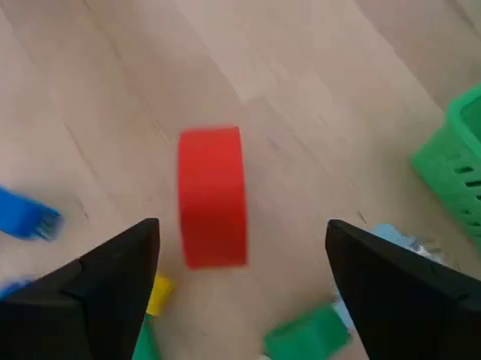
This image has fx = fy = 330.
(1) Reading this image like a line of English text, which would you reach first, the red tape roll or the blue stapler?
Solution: The blue stapler.
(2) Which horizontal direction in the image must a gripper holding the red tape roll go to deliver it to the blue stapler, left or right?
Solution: Left.
